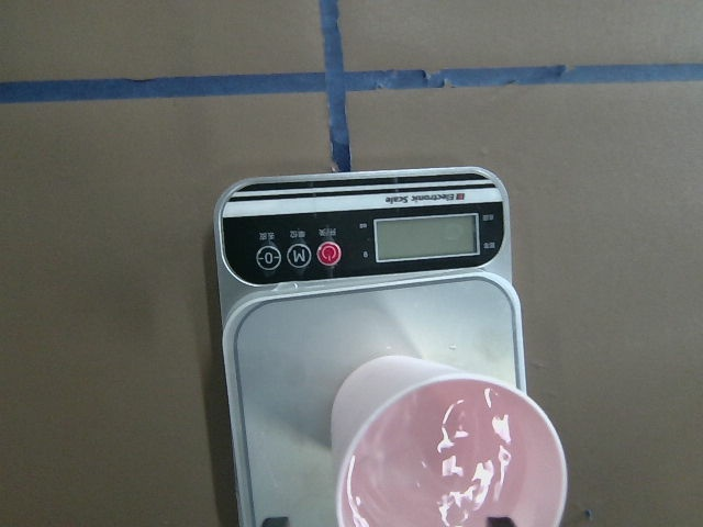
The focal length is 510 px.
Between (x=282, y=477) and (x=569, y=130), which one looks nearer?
(x=282, y=477)

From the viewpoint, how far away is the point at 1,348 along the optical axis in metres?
0.245

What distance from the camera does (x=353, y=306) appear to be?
0.785ft

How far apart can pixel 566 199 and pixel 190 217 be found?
20.8 centimetres

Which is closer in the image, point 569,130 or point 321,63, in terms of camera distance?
point 321,63

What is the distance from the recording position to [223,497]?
0.875 feet

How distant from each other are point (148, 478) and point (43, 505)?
0.051m

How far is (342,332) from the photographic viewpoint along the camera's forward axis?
239mm

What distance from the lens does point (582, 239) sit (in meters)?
0.296

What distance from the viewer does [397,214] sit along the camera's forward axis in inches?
10.04

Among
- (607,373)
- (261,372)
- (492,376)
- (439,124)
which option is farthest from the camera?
(607,373)

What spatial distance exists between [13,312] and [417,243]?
0.656ft

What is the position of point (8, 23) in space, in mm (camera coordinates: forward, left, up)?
(240, 163, 115)

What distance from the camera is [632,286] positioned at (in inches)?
11.94

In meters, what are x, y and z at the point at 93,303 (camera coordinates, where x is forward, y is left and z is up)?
(0.252, 0.127, -0.018)

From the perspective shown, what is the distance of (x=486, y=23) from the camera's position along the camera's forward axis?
280 millimetres

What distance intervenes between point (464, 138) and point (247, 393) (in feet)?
0.574

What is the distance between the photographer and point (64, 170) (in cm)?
24.7

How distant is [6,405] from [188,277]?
0.106 m

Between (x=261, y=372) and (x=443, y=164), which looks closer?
(x=261, y=372)

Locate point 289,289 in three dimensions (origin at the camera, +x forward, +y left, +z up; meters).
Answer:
(0.243, 0.030, -0.011)

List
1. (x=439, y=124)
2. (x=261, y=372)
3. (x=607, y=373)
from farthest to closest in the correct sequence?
(x=607, y=373) → (x=439, y=124) → (x=261, y=372)

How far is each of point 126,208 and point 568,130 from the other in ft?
0.797
